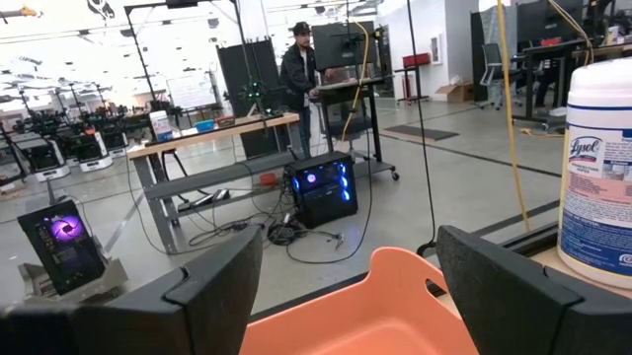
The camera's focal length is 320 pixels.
Horizontal direction for moving the orange bin at pixel x=380, y=317 to the blue label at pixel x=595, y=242? (left/right)

right

Up or down: where is the blue label in the image relative to the orange bin at pixel x=380, y=317?

up

